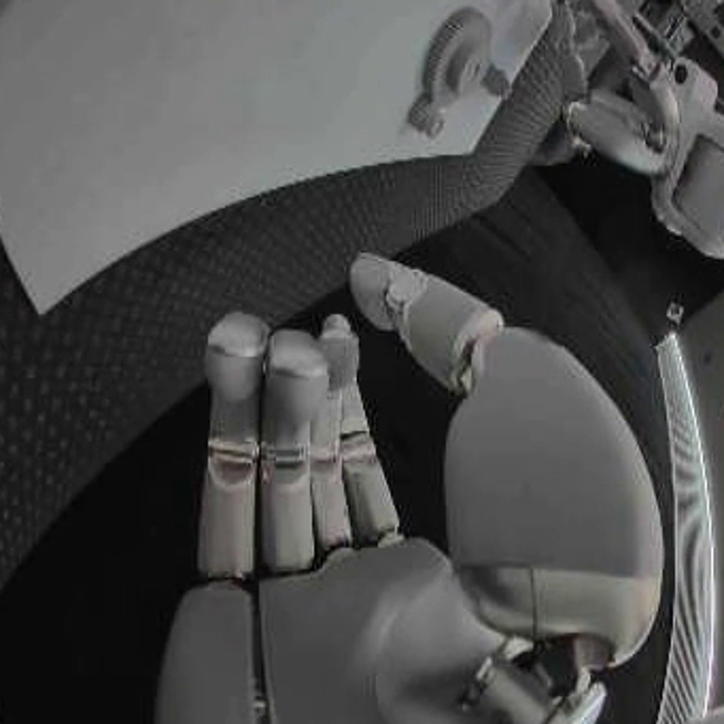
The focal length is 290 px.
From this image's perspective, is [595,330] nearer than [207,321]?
No

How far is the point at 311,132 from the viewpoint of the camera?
0.437 ft

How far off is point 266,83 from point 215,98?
0.88 inches

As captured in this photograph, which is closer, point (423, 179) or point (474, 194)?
point (423, 179)

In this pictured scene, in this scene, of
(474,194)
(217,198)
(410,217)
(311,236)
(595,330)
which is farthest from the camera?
(595,330)

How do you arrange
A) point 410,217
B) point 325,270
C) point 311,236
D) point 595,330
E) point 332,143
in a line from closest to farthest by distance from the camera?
point 332,143 < point 311,236 < point 325,270 < point 410,217 < point 595,330

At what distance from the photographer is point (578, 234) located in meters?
1.824

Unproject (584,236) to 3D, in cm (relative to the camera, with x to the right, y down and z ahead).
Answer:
(181.2, -86.9, 182.1)

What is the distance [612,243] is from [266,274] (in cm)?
260.5

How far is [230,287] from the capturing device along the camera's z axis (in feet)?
0.575

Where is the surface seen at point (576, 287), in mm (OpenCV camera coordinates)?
(1491, -442, 1623)

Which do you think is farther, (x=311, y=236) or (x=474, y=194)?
(x=474, y=194)

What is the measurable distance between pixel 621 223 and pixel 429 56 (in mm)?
2544

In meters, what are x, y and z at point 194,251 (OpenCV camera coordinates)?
(-0.088, -0.046, 0.133)

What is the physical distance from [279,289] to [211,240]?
88mm

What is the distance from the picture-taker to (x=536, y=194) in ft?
6.263

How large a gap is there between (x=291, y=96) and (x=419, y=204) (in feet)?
0.794

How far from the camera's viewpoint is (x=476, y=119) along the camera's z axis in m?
0.247

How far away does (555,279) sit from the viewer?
1.631m

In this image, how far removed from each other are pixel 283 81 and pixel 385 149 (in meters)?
0.107

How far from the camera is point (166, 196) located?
98mm

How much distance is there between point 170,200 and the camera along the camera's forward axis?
0.101 metres

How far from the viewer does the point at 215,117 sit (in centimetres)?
9.1
